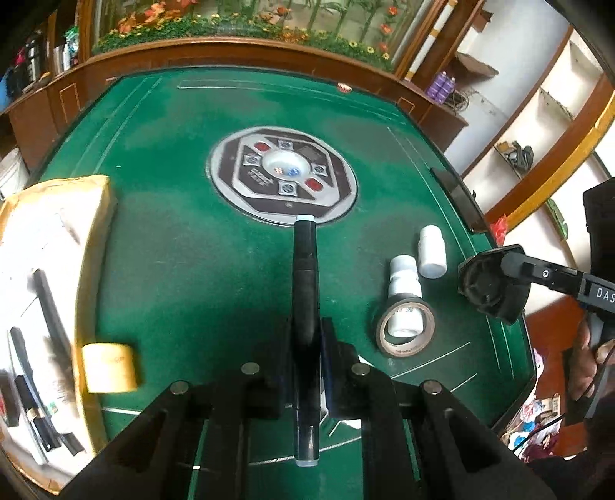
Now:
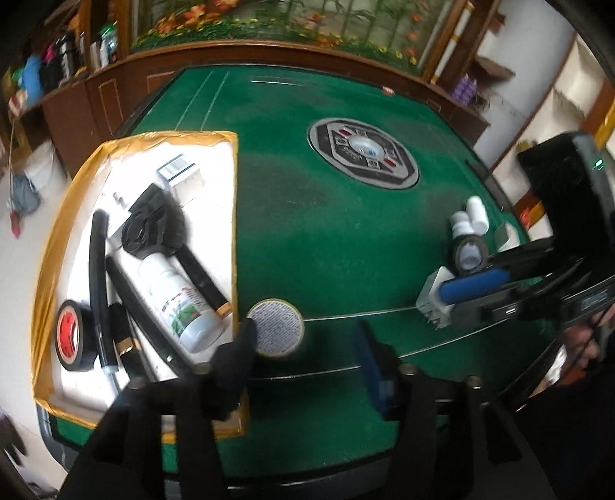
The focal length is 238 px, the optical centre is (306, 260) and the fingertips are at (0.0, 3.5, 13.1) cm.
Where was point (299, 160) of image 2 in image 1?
[186, 196]
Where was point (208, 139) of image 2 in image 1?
[83, 187]
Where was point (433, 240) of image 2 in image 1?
[357, 298]
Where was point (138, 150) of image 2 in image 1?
[31, 204]
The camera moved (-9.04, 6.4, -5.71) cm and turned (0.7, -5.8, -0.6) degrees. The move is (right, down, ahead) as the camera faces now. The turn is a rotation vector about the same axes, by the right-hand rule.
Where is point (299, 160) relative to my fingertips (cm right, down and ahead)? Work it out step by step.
In image 1: (186, 196)
Lens distortion: too large to triangulate
Estimated depth: about 28.2 cm
Right of the camera: about -0.8 cm
Down from the camera: about -12.7 cm
From the fingertips = (right, down, depth) - fingertips = (-0.8, -12.7, 28.2) - (0.0, 3.5, 13.1) = (-0.8, -16.2, 15.1) cm
Between the fingers? no
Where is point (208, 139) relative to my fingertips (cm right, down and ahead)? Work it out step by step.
In image 1: (83, 187)
Lens distortion: too large to triangulate
Estimated depth: about 22.5 cm
Right of the camera: about -10.9 cm
Down from the camera: about -13.5 cm
From the fingertips = (right, down, depth) - fingertips = (-10.9, -13.5, 22.5) - (0.0, 3.5, 13.1) = (-10.9, -17.0, 9.4) cm
Between the fingers? no
